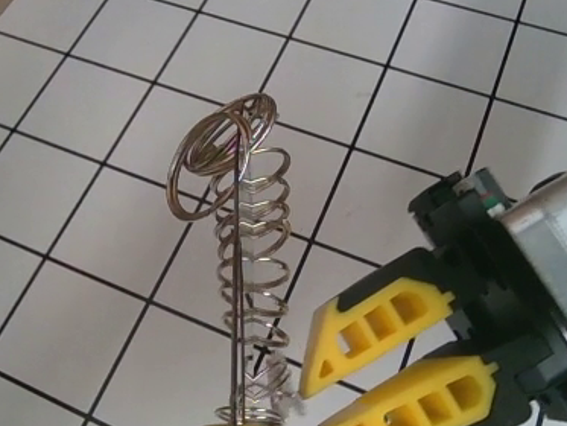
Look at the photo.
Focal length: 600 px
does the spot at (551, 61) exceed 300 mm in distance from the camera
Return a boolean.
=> true
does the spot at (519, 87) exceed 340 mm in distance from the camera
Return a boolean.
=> true
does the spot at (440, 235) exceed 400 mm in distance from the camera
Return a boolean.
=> false
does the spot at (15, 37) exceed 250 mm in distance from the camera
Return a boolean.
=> true
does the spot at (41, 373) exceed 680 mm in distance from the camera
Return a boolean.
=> false
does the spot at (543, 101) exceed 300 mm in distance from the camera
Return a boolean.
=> true
